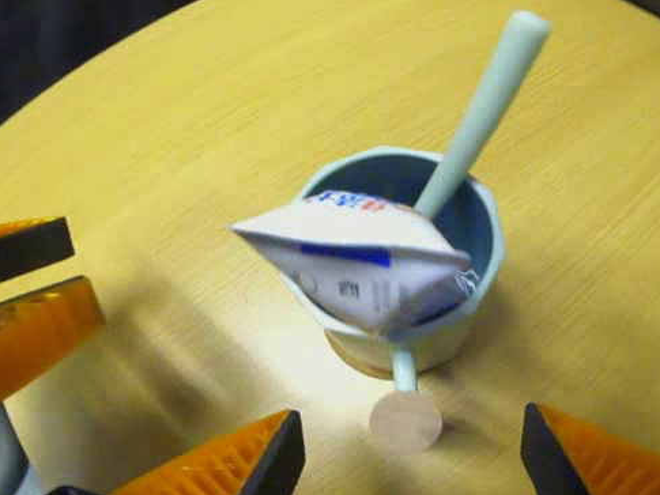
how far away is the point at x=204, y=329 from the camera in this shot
0.279 m
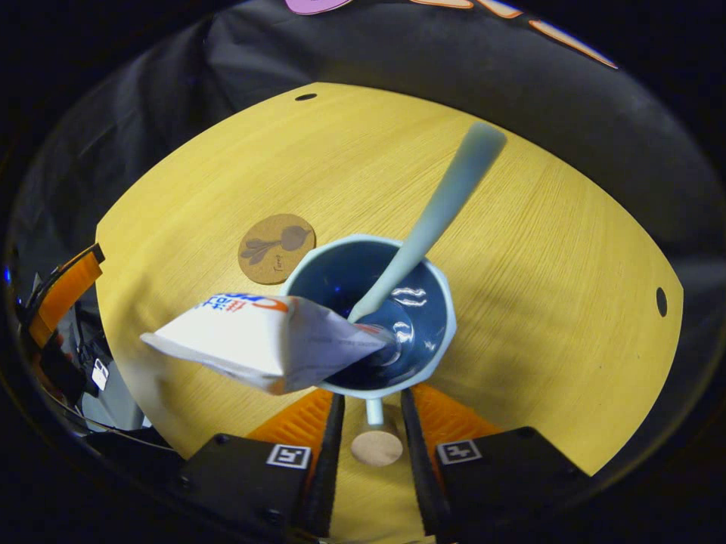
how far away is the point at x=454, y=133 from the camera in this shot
0.329 m
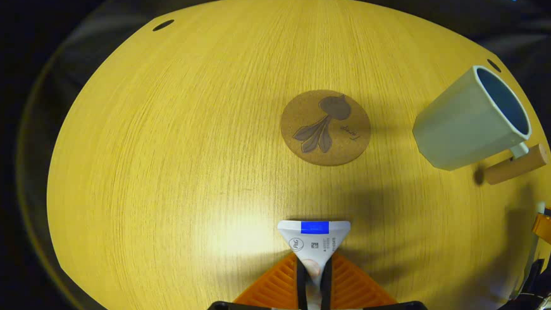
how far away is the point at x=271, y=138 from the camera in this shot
0.184 m
